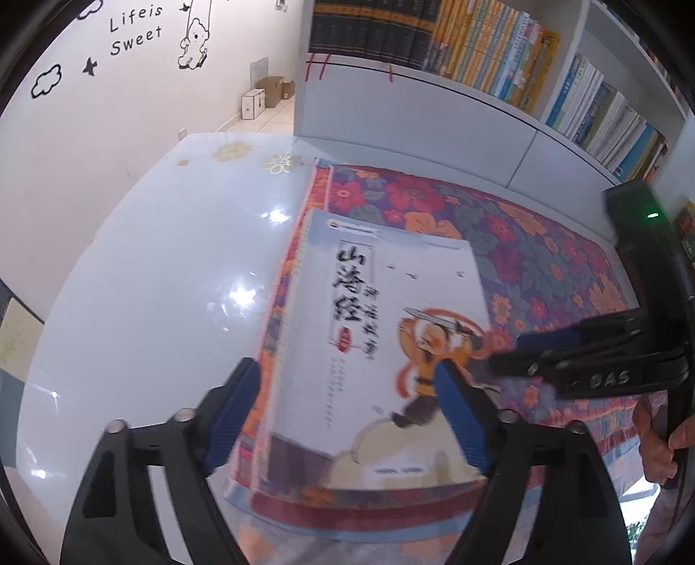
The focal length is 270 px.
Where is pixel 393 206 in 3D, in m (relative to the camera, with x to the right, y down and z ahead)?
(0.070, -0.120, 0.367)

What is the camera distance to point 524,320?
0.29m

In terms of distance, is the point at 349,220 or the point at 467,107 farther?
the point at 467,107

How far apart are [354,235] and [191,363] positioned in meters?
0.20

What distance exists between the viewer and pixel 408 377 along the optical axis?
0.17m

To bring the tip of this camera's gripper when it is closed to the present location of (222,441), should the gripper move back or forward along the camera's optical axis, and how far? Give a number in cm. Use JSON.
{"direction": "back", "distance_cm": 5.9}

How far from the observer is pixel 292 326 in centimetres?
17.9

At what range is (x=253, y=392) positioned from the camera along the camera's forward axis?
101mm

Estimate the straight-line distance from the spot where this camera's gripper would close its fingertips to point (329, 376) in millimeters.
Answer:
43

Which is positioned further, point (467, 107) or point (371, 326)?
point (467, 107)

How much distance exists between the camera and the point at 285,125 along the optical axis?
211.9 cm

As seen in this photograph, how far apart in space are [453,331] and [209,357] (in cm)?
22.2

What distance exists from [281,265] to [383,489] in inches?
9.61

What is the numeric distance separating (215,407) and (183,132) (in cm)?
206.9

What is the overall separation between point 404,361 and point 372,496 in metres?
0.12

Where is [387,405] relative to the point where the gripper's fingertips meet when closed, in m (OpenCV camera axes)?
(0.028, 0.041, 0.031)

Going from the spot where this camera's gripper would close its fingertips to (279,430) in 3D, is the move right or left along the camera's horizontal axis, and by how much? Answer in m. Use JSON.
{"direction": "left", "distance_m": 0.039}

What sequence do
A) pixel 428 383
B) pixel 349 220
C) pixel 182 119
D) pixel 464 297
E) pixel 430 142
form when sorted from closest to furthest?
1. pixel 428 383
2. pixel 464 297
3. pixel 349 220
4. pixel 430 142
5. pixel 182 119

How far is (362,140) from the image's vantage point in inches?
19.22

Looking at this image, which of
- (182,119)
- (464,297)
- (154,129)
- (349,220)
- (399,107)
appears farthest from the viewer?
(182,119)

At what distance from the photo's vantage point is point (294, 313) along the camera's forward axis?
0.18 m

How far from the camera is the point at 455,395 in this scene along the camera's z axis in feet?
0.30

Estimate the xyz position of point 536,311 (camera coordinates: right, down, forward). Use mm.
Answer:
(270, 30, 305)

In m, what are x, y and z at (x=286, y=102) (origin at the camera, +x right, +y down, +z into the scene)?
(-0.688, -2.194, 2.509)

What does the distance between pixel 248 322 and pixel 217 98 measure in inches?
92.50

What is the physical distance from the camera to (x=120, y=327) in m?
0.23

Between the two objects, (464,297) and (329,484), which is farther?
(464,297)
